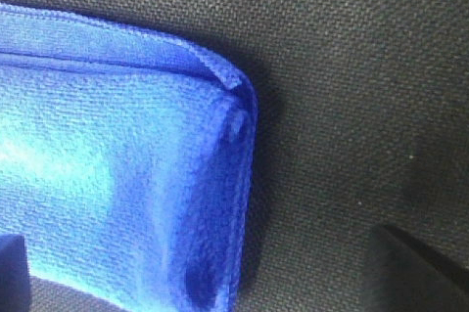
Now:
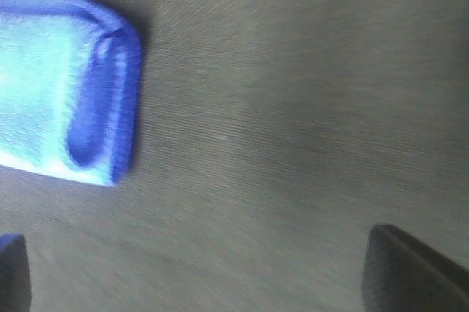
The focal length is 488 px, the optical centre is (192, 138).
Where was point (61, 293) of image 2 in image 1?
out of view
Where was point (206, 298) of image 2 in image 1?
out of view
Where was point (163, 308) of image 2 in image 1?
out of view
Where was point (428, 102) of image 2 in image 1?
out of view
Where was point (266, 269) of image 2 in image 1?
out of view
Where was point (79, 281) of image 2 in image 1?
out of view
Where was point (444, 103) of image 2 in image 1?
out of view
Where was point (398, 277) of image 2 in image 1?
on the gripper
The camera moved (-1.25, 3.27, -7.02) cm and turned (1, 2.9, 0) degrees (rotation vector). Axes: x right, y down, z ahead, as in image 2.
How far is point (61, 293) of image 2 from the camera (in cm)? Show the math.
Match in image 1: out of view, so can't triangulate
Depth ≈ 26.3 cm
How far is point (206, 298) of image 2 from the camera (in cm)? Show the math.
Match in image 1: out of view, so can't triangulate
Depth ≈ 24.3 cm
